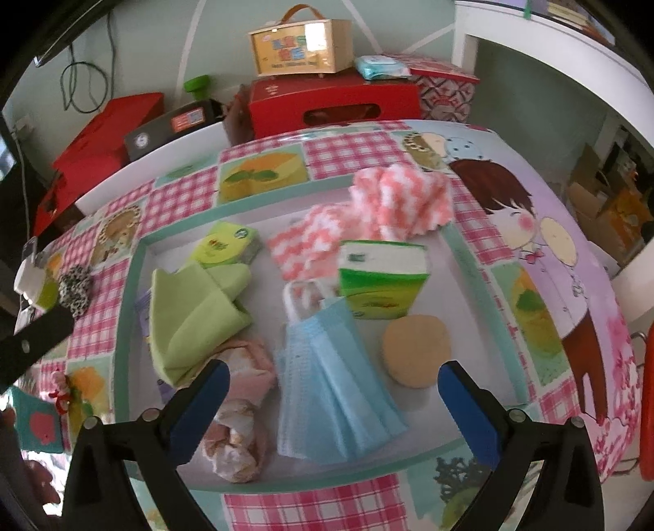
Input: What are the coordinates, in centimeters, of the small yellow-green pack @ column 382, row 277 in a camera-centered frame with axes x right, y down, z forward?
Output: (2.6, -0.5, 12.4)
